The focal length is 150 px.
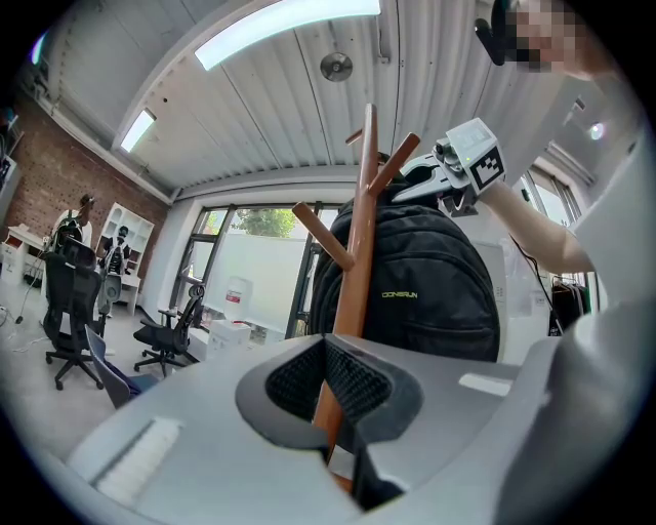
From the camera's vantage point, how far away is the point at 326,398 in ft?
0.488

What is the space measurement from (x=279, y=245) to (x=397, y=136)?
202.1 cm

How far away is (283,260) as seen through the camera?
209.1 cm

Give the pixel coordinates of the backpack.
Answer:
(431,288)

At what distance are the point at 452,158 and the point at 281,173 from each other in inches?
91.24

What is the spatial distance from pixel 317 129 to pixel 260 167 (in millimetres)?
1131

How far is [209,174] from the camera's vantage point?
2305 mm

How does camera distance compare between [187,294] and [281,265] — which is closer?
[281,265]

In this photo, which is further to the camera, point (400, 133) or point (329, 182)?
point (329, 182)

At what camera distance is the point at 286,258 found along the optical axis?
208.9 centimetres

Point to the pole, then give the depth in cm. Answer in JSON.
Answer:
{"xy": [359, 237], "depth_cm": 19.2}

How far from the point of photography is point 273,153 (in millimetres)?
1825

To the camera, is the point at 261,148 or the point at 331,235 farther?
the point at 261,148

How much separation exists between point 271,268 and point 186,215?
243.2cm

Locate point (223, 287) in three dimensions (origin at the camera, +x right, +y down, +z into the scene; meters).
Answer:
(-1.597, 0.454, 2.181)

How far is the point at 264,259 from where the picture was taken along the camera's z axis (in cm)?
215.9

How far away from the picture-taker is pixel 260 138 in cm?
159.9

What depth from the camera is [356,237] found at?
0.194 metres

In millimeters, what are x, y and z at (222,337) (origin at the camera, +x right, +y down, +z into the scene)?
(-970, 753, 1226)
